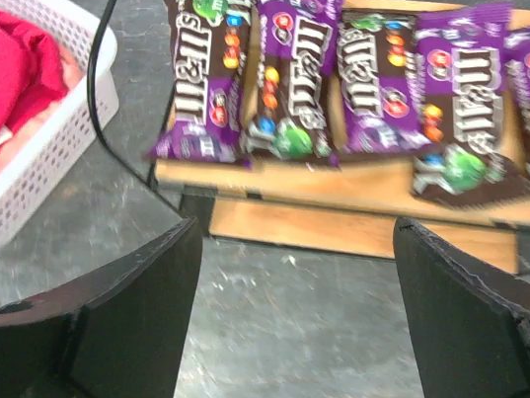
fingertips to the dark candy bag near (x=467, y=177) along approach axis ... 69 mm.
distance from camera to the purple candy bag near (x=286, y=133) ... 248 mm.
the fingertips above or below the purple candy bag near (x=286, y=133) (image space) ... Below.
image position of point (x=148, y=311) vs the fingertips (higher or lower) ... Lower.
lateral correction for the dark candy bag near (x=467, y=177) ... Right.
